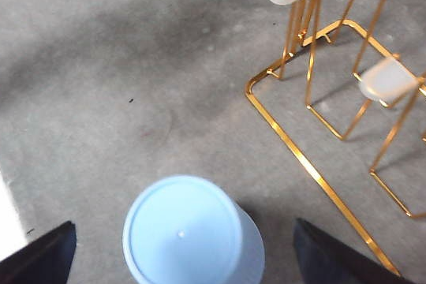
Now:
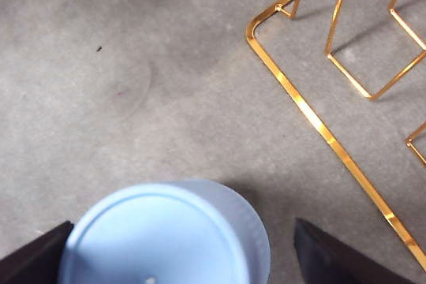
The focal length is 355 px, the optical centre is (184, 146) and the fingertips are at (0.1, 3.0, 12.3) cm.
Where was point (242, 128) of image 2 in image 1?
[243, 161]
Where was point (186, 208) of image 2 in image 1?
[201, 190]
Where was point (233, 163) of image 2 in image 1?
[236, 189]
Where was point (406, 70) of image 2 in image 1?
[361, 113]
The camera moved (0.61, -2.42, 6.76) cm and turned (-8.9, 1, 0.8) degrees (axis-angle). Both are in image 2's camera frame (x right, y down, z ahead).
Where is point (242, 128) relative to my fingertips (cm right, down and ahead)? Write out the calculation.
Same point in image 1: (243, 161)
Lens distortion: small
With the camera's turn undone = (243, 161) rotated by (8.9, -1, -0.8) degrees = (237, 105)
Disparity in y = 105 - 128 = -23 px
Pixels from centre = 105 - 146 = -41 px
Depth = (focal length · move down - pixels from centre · move ahead) / disparity = (355 · (-2.42) - (-41) · 6.76) / (-23) = (-859.1 - (-277.16)) / (-23) = -581.94 / (-23) = 25.3 cm
Right of the camera = (x - centre x) · depth / focal length = (242 - 184) · 25.3 / 355 = 4.1 cm
Down from the camera = (y - centre y) · depth / focal length = (128 - 146) · 25.3 / 355 = -1.3 cm
Offset = (right, down, depth) - fingertips = (4.1, -1.3, 25.3) - (0.1, 3.0, 12.3) = (4.0, -4.3, 13.0) cm
Between the fingers? no
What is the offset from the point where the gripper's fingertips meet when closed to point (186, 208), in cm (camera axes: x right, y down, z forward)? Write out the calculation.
Same point in image 1: (201, 190)
Lens distortion: small
With the camera's turn undone = (201, 190) rotated by (8.9, -1, -0.8) degrees = (195, 134)
Disparity in y = 134 - 208 = -74 px
Pixels from centre = 134 - 146 = -12 px
Depth = (focal length · move down - pixels from centre · move ahead) / disparity = (355 · (-2.42) - (-12) · 6.76) / (-74) = (-859.1 - (-81.12)) / (-74) = -777.98 / (-74) = 10.5 cm
Right of the camera = (x - centre x) · depth / focal length = (186 - 184) · 10.5 / 355 = 0.1 cm
Down from the camera = (y - centre y) · depth / focal length = (208 - 146) · 10.5 / 355 = 1.8 cm
Offset = (right, down, depth) - fingertips = (0.1, 1.8, 10.5) - (0.1, 3.0, 12.3) = (0.0, -1.2, -1.8) cm
Between the fingers? maybe
